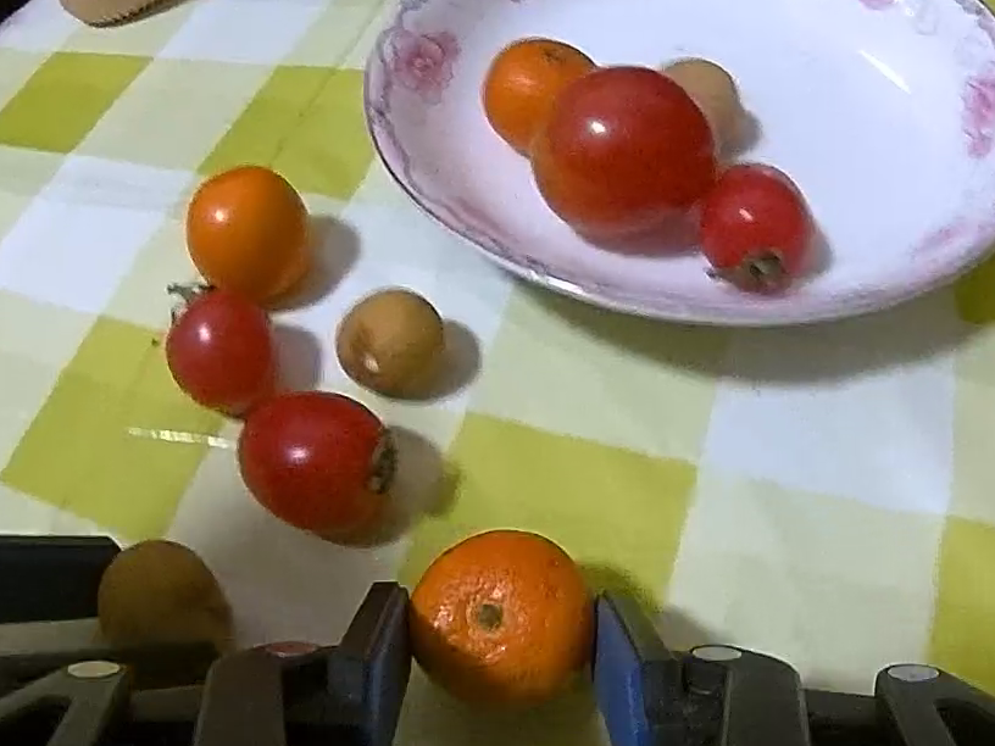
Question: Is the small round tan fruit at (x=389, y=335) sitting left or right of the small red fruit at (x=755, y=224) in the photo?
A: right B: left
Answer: B

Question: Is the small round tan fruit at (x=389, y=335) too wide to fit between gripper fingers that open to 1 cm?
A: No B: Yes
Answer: B

